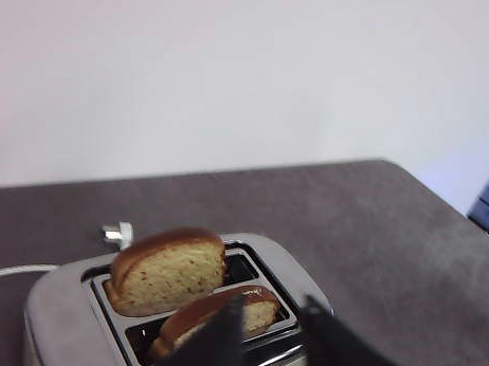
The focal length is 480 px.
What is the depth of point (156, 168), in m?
0.882
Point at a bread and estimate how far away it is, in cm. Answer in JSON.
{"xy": [170, 269], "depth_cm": 40.6}
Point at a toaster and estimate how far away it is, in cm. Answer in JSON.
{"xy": [86, 350], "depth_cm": 34.9}
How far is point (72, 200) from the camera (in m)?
0.763
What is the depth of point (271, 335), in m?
0.410
